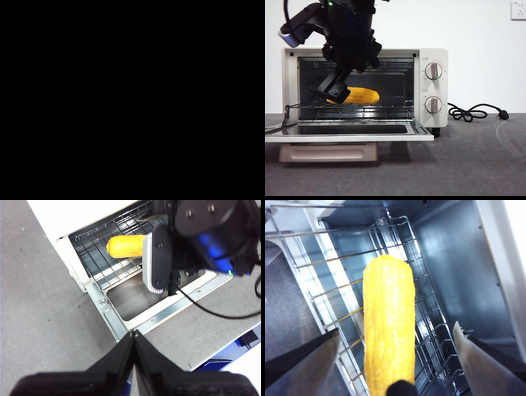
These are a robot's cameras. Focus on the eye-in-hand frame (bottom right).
Prompt: Say the move that gets the fingers lined up with the corn at 388,326. Answer in a sentence.
Response: Lining up the fingers on the corn at 388,326 means moving them 0.6 centimetres to the left and 1.4 centimetres up.

